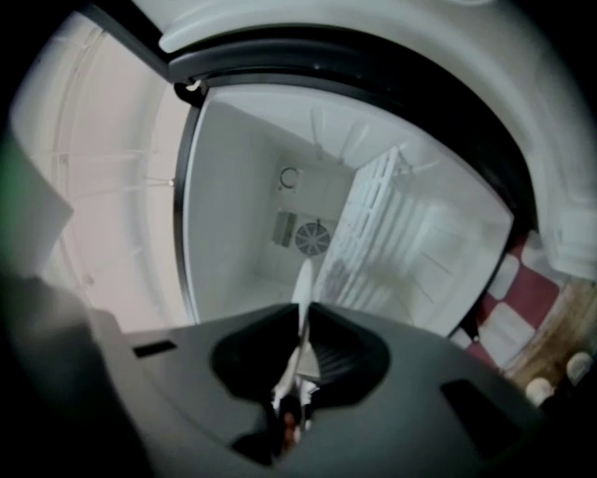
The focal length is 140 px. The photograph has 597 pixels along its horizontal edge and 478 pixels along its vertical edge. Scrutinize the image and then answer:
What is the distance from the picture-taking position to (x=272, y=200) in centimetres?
32.3

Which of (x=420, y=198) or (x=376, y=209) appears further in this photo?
(x=420, y=198)

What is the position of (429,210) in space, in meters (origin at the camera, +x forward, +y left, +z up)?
(0.261, -0.301, 0.059)

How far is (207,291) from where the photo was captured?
0.199 meters

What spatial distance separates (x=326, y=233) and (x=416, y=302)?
250 millimetres

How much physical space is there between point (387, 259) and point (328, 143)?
0.305 meters

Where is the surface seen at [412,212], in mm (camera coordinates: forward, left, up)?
(281, -264, 55)

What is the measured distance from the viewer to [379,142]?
0.118 m

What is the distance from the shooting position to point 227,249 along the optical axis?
22.6cm

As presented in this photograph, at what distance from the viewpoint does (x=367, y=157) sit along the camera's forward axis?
17.0 centimetres

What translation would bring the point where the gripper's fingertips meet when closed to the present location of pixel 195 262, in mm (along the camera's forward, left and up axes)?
(55, 136, 16)

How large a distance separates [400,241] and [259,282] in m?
0.392

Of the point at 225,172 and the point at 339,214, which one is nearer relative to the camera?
the point at 225,172

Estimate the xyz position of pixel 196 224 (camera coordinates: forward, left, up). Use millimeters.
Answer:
(147, 128, 13)

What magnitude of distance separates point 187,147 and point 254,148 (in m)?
0.106

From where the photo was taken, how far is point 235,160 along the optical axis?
0.558ft

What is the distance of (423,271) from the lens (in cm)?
24.1

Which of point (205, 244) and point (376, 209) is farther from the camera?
point (205, 244)

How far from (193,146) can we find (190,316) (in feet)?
0.853

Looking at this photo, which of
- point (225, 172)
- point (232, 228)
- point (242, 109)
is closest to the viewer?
point (242, 109)

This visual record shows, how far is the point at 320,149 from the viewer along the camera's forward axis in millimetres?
201

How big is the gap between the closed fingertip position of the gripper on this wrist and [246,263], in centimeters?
24.8

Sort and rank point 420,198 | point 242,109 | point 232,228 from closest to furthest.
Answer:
point 242,109 → point 232,228 → point 420,198

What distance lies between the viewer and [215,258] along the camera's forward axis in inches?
7.87

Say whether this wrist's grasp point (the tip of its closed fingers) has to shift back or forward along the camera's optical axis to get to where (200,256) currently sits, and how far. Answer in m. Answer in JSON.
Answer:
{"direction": "forward", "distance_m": 0.061}

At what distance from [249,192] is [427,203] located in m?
0.389

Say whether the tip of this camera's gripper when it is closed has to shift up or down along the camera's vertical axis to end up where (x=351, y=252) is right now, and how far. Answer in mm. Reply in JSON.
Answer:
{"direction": "up", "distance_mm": 32}
